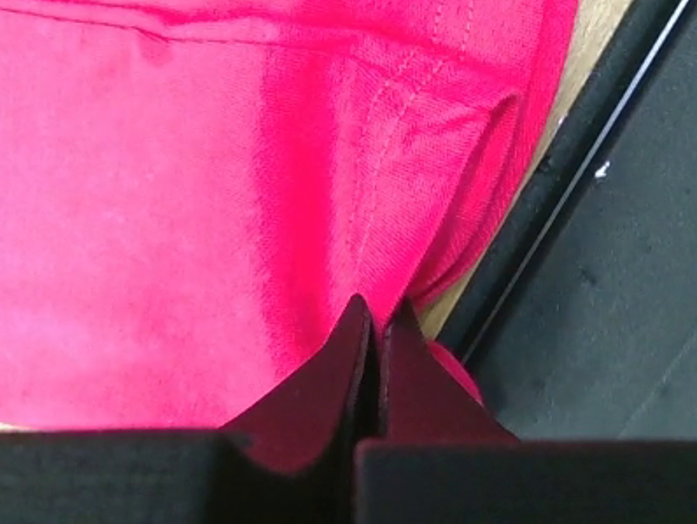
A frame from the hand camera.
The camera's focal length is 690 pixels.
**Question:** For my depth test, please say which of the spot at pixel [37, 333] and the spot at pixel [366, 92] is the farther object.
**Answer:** the spot at pixel [37, 333]

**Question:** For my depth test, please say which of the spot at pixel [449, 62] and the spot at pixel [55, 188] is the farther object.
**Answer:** the spot at pixel [55, 188]

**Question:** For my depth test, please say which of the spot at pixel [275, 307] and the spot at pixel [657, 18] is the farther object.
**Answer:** the spot at pixel [275, 307]

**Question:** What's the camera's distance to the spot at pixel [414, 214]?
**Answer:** roughly 14.0 centimeters

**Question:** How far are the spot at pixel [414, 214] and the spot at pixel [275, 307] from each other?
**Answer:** roughly 4.2 centimeters

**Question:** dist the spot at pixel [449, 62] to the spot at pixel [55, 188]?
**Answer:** roughly 9.8 centimeters

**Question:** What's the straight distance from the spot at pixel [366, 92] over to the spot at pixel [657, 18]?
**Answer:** roughly 6.2 centimeters

